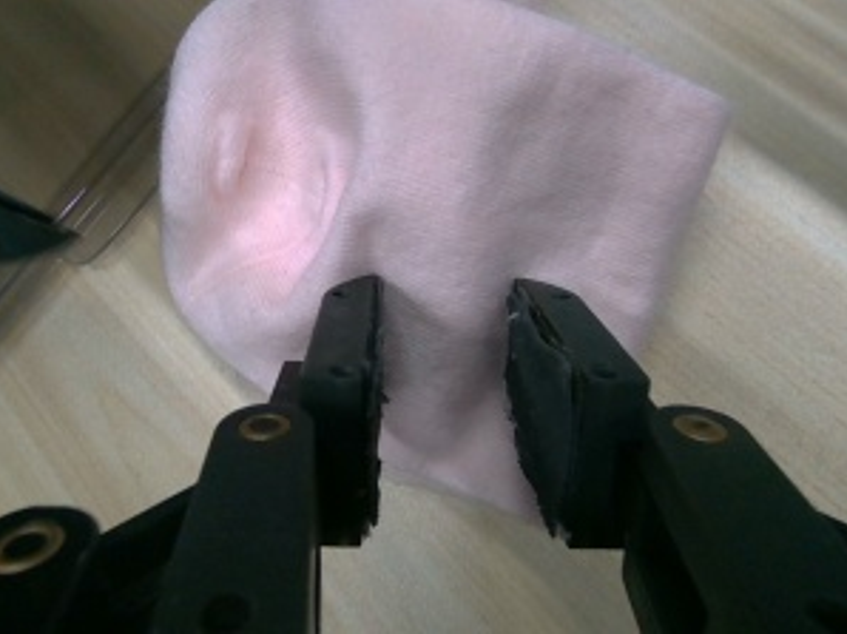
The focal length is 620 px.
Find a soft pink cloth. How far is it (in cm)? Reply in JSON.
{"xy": [419, 140], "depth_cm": 8.1}
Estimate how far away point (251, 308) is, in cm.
9.5
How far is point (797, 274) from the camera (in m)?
0.112
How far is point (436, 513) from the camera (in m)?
0.123
